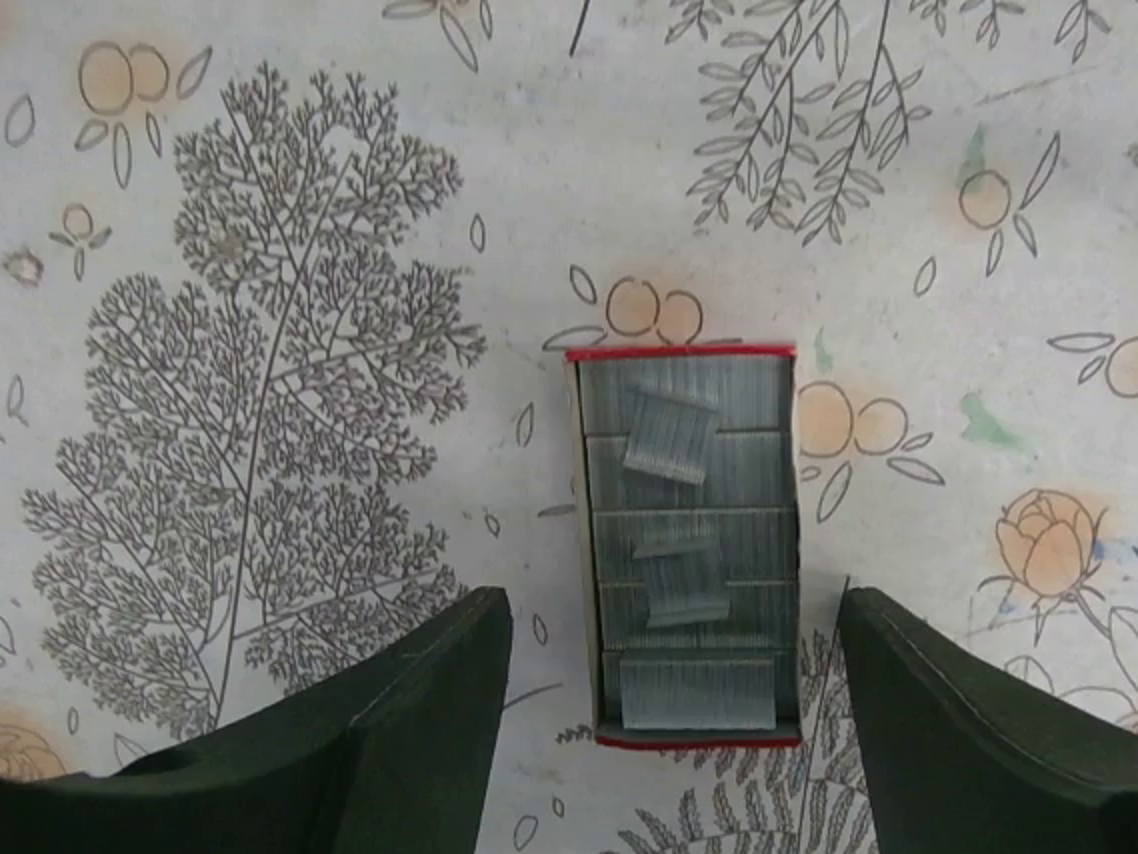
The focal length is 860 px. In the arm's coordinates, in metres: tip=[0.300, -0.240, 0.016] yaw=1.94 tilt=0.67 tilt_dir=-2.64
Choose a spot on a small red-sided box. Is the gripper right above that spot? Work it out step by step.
Small red-sided box: pixel (681, 409)
Spot straight below the gripper: (681, 597)
Offset right in the picture ≈ 0.000 m
Offset up in the picture ≈ 0.032 m
Picture right, in the arm's axes = (cos(yaw), sin(yaw)) = (cos(1.94), sin(1.94)) = (-0.361, 0.933)
Picture up, in the arm's axes = (-sin(yaw), cos(yaw)) = (-0.933, -0.361)
Move = offset right * picture right + offset up * picture up = 0.000 * (-0.361, 0.933) + 0.032 * (-0.933, -0.361) = (-0.030, -0.012) m
Goal = tip + move = (0.300, -0.240) + (-0.030, -0.012) = (0.270, -0.252) m
Length of the move = sqrt((-0.030)^2 + (-0.012)^2) = 0.032 m
Lined up (within 0.02 m)? 0.032 >= 0.02, so no
